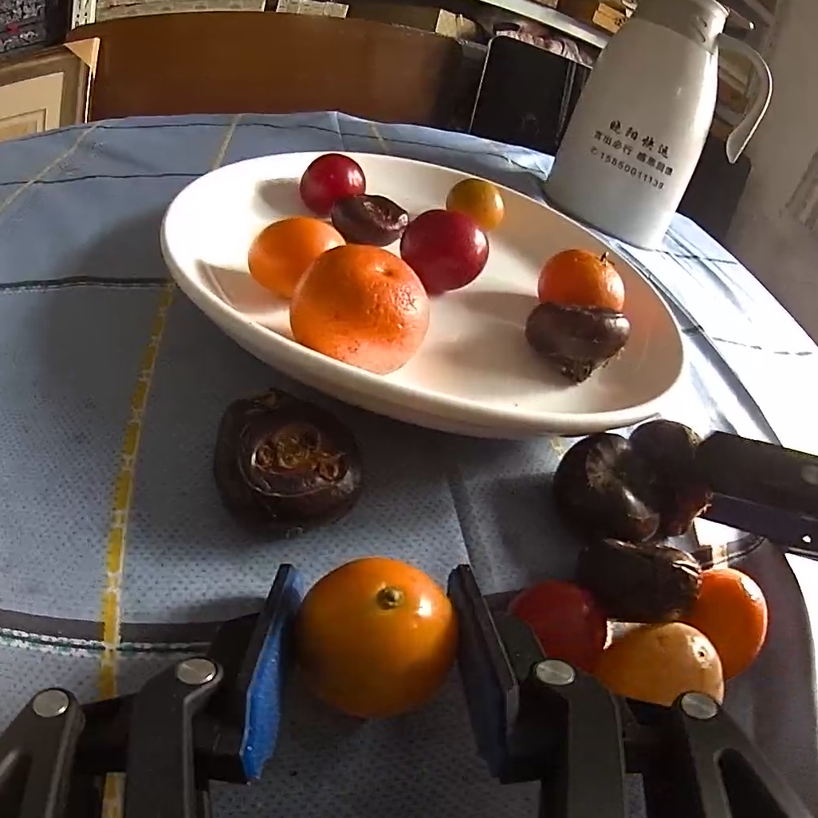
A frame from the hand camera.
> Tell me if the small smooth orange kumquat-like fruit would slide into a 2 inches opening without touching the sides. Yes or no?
Yes.
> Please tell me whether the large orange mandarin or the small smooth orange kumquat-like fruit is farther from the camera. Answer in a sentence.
The large orange mandarin is deeper.
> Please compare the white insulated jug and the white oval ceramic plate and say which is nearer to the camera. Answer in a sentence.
The white oval ceramic plate is nearer.
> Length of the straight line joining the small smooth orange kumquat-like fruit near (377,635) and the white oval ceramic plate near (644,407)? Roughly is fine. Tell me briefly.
Roughly 5 inches.
